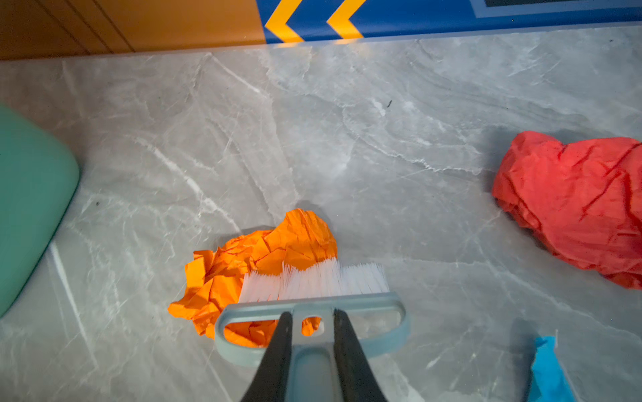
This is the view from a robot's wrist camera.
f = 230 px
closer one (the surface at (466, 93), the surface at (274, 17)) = the surface at (466, 93)
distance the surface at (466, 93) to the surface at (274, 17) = 24.9 centimetres
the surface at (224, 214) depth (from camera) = 20.5 centimetres
